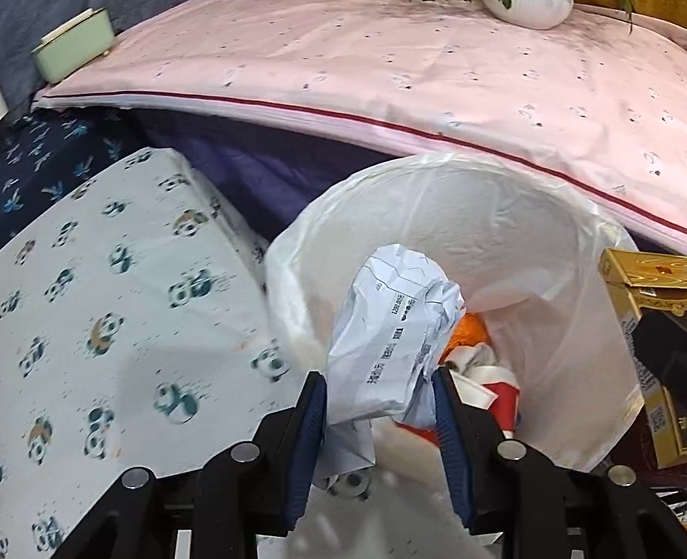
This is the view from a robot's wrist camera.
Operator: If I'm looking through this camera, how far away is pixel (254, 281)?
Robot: Roughly 26.4cm from the viewpoint.
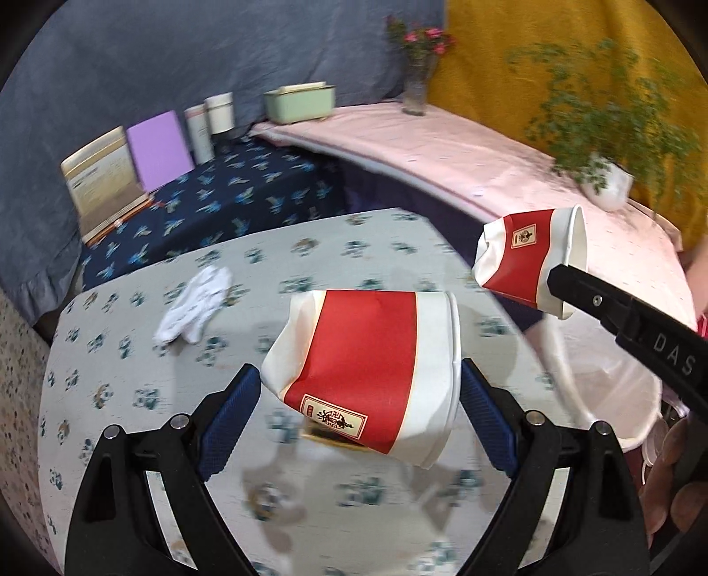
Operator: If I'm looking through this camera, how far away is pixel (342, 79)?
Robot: Roughly 82.5cm from the viewpoint.
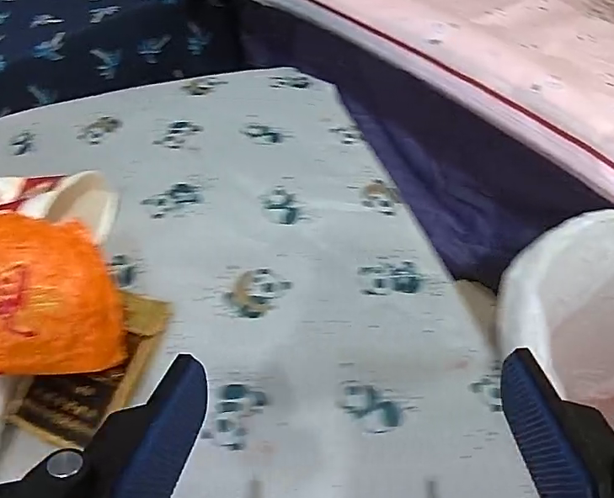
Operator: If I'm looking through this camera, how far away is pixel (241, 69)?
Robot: Roughly 83.6cm from the viewpoint.
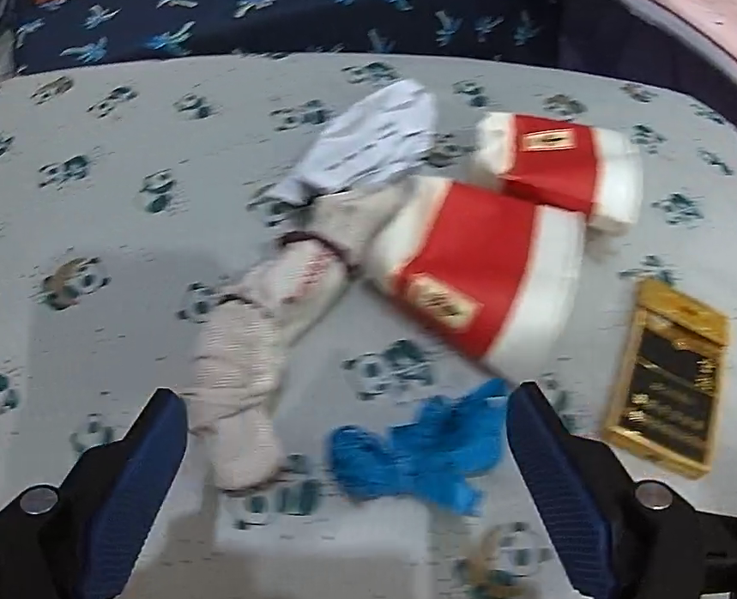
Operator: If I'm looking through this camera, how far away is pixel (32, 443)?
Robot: Roughly 18.5cm from the viewpoint.
